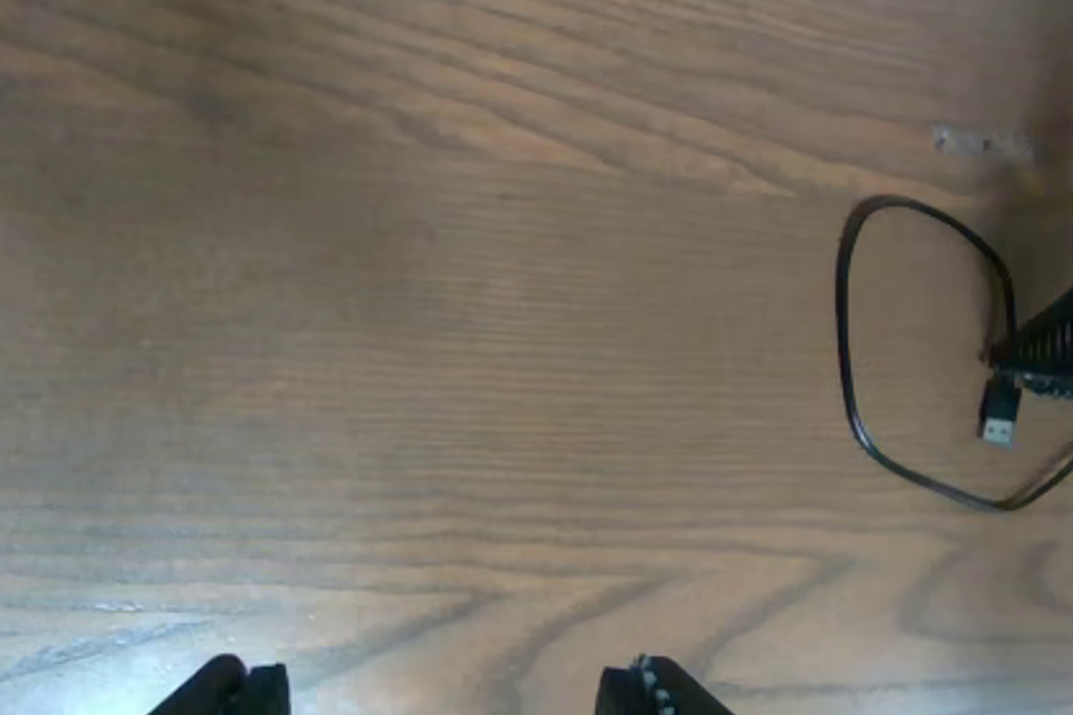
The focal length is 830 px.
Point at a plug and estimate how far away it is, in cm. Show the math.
Location: (997, 409)
Endpoints: (992, 444), (1006, 376)
Apparent span = √((1006 - 992)² + (444 - 376)²) = 69 px
True span ≈ 3.7 cm
Distance = focal length · true span / apparent span = 830 · 3.7 / 69 = 44.5 cm
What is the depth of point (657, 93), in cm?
37.5
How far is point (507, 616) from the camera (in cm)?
33.8
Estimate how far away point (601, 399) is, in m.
0.359
